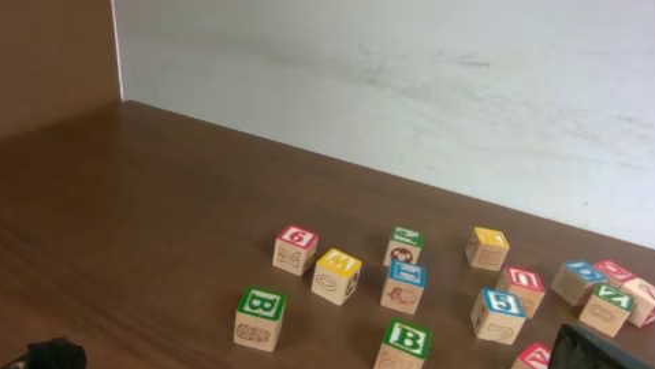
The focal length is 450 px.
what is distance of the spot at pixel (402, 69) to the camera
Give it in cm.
58.1 cm or so.
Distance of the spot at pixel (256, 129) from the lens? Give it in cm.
Estimated at 68.0 cm.
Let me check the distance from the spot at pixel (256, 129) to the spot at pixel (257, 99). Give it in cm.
4.7 cm or so.
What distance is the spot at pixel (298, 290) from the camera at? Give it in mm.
It's roughly 378 mm from the lens.
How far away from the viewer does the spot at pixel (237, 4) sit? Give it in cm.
I'd say 61.9 cm.
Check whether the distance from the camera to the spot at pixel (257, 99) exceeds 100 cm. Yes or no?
no
